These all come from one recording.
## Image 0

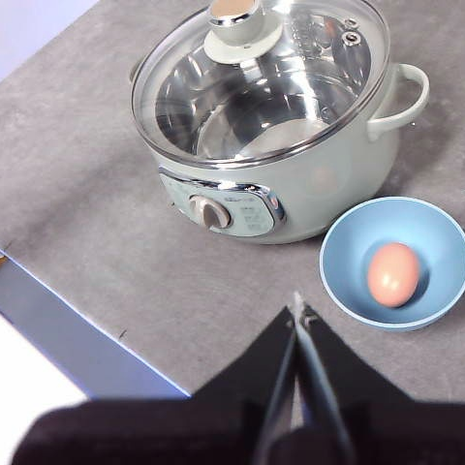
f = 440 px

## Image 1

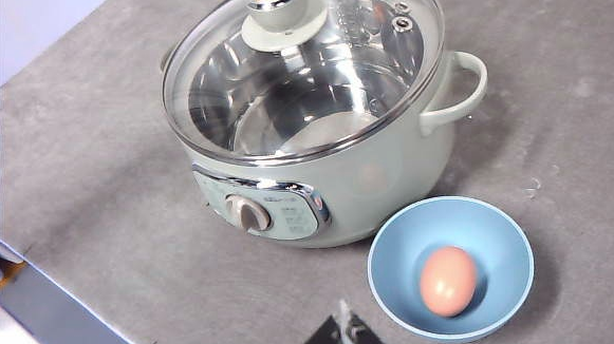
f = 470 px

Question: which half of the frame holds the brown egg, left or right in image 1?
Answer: right

